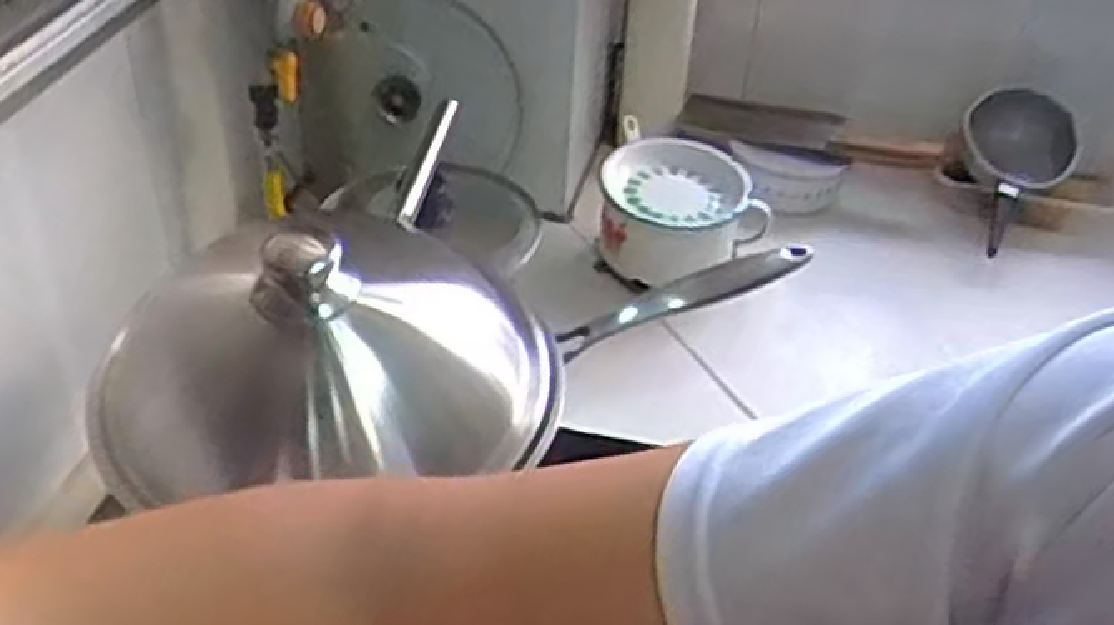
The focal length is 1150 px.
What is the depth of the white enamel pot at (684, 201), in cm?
117.4
